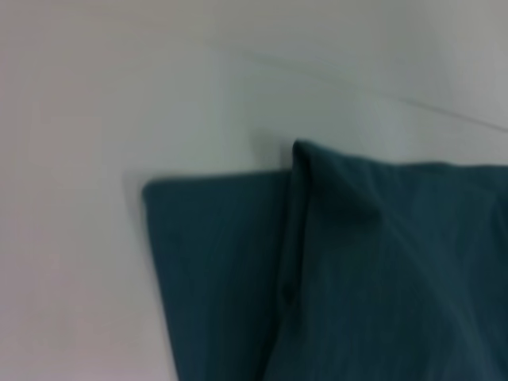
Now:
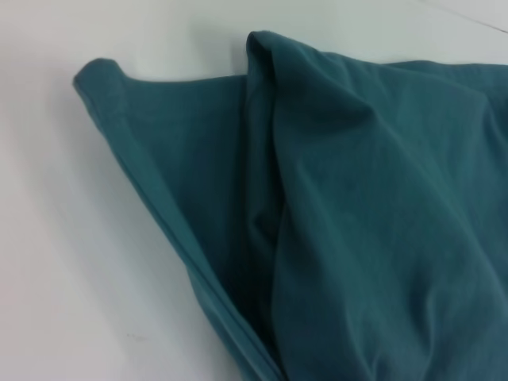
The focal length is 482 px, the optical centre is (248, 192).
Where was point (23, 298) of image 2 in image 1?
[126, 348]
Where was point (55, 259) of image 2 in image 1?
[148, 320]
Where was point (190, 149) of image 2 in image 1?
[246, 237]
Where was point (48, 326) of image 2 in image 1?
[142, 370]
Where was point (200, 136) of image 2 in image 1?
[254, 226]
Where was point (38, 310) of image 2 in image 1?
[135, 358]
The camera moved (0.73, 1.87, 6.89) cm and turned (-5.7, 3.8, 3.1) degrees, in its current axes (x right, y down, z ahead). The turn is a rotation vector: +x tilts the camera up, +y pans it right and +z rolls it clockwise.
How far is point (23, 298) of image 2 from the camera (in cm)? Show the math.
Same point in image 1: (126, 348)
Lens distortion: small
Corrected for the turn = (126, 348) rotated by (5.7, -3.8, -3.1) degrees = (103, 306)
Parallax in x = 103 - 23 = 80 px
Pixels from centre = 103 - 248 = -145 px
Depth = (focal length × move right - pixels from centre × move ahead) / parallax = (482 × 0.73 - (-145) × 6.89) / 80 = (351.86 - (-999.05)) / 80 = 1350.91 / 80 = 16.9 cm
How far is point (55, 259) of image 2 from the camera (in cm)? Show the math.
Same point in image 1: (148, 320)
Lens distortion: small
Corrected for the turn = (148, 320) rotated by (5.7, -3.8, -3.1) degrees = (122, 277)
Parallax in x = 122 - 55 = 67 px
Pixels from centre = 122 - 248 = -126 px
Depth = (focal length × move right - pixels from centre × move ahead) / parallax = (482 × 0.73 - (-126) × 6.89) / 67 = (351.86 - (-868.14)) / 67 = 1220 / 67 = 18.2 cm
